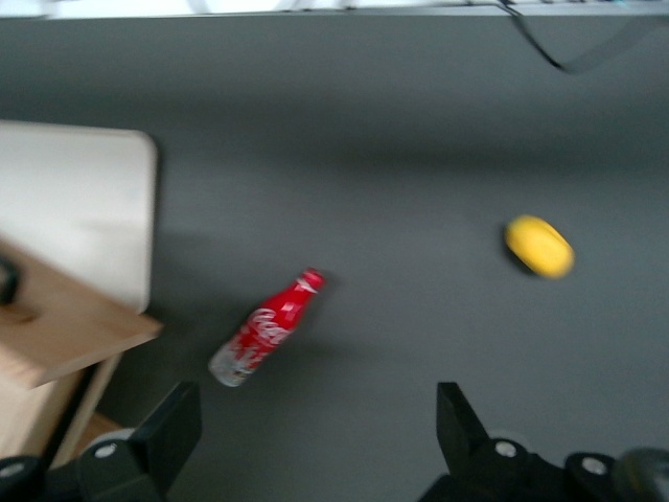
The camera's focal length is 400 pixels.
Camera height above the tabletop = 0.543m
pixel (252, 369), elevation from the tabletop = 0.019m
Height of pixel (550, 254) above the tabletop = 0.047m
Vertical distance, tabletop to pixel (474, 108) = 0.000m
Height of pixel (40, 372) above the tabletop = 0.297m
